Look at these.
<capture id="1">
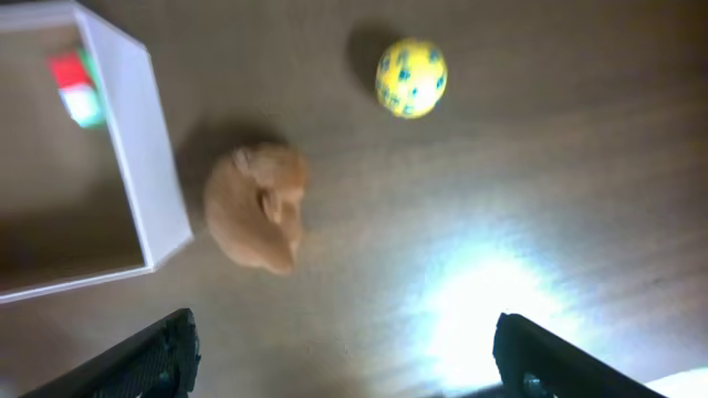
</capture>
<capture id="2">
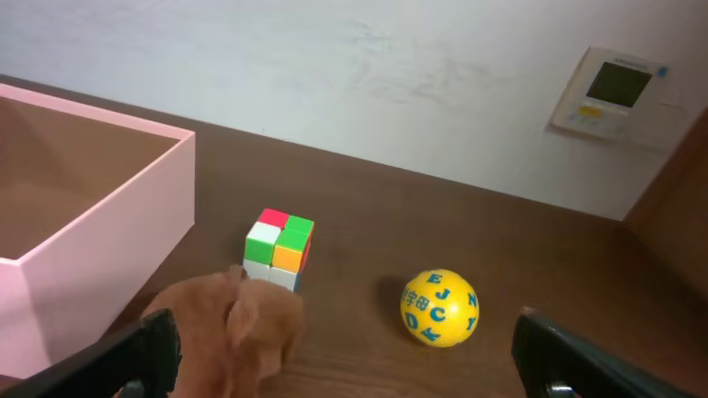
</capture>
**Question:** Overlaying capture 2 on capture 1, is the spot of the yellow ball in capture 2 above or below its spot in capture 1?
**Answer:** Below

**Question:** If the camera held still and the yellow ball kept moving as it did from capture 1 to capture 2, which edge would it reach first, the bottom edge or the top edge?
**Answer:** The bottom edge

